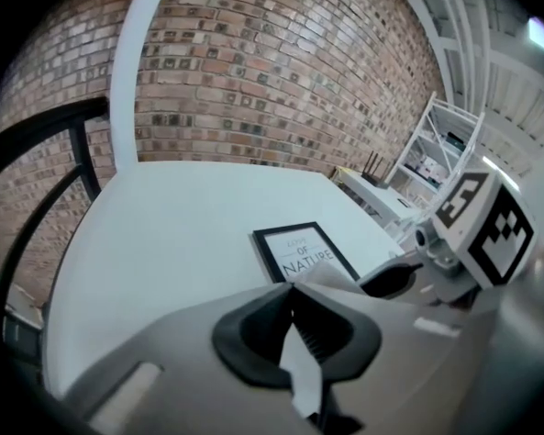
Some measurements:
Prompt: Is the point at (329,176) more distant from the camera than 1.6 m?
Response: No.

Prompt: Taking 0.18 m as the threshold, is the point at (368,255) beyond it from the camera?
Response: Yes.

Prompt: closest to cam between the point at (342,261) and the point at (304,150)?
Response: The point at (342,261).

